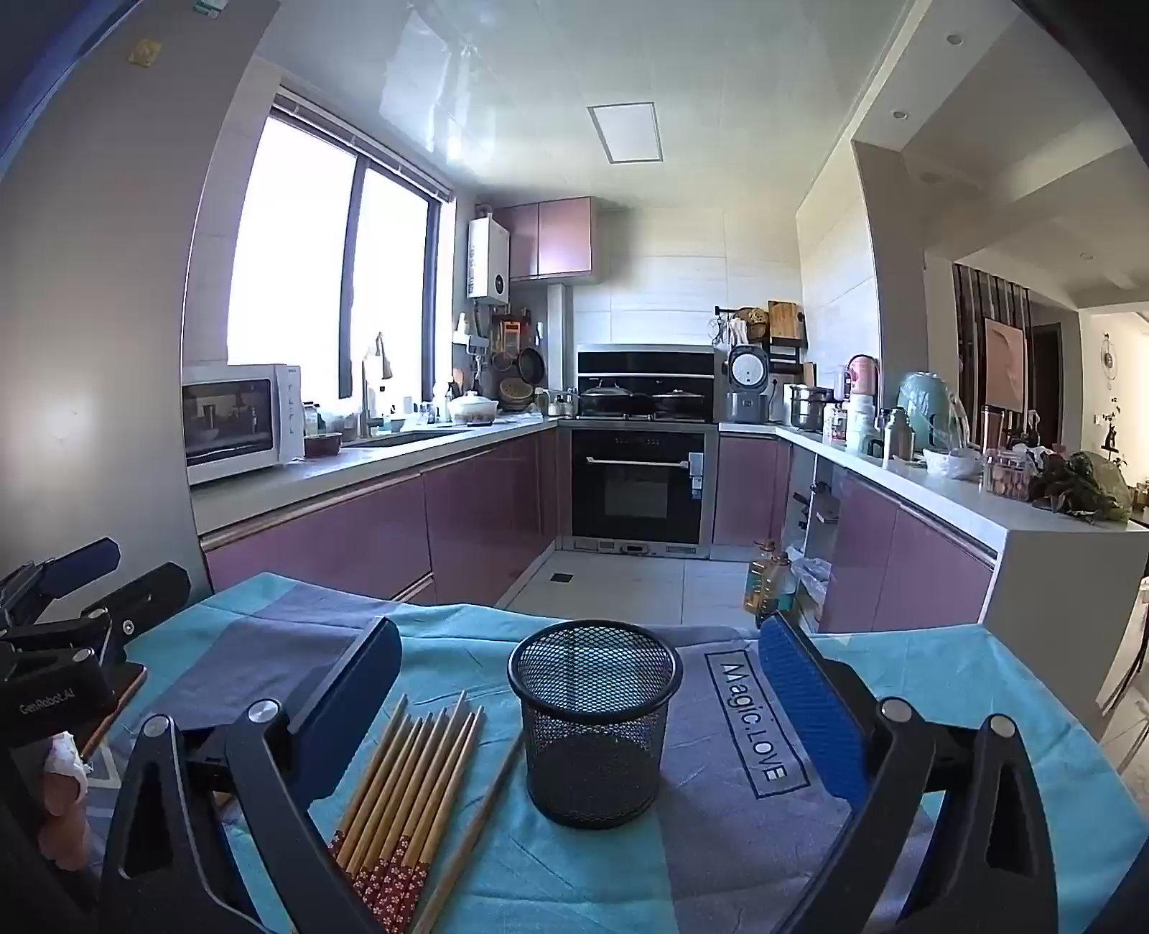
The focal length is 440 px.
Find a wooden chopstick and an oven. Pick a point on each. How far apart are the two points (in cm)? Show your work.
Wooden chopstick: pixel (457, 863), depth ≈ 16.4 cm
Oven: pixel (640, 478), depth ≈ 241.4 cm
Offset in the image plane ≈ 50.5 cm
Depth offset = 241.4 - 16.4 = 225.0 cm
Distance = √(offset in the image plane² + depth offset²) = √(50.5² + 225.0²) = 230.6 cm
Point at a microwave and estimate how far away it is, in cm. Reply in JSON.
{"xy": [241, 413], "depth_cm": 73.6}
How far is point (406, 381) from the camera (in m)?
2.17
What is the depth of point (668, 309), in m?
2.64
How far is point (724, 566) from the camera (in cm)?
233.6
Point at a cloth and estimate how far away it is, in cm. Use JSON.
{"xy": [652, 874], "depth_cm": 16.1}
